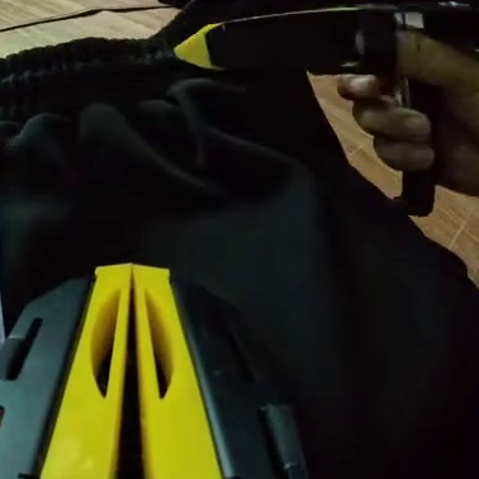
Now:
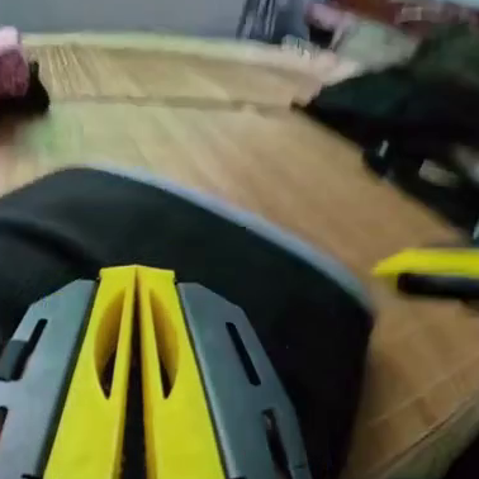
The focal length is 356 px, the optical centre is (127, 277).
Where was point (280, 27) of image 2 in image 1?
out of view
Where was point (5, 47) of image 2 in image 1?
out of view
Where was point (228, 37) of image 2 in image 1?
out of view
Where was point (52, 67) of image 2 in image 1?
out of view
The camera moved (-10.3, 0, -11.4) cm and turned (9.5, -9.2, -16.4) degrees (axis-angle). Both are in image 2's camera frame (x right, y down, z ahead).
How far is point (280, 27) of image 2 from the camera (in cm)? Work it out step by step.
In image 1: out of view, so can't triangulate
Depth by eye ≈ 214.8 cm
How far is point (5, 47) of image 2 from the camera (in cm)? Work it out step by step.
In image 1: out of view, so can't triangulate
Depth by eye ≈ 56.3 cm
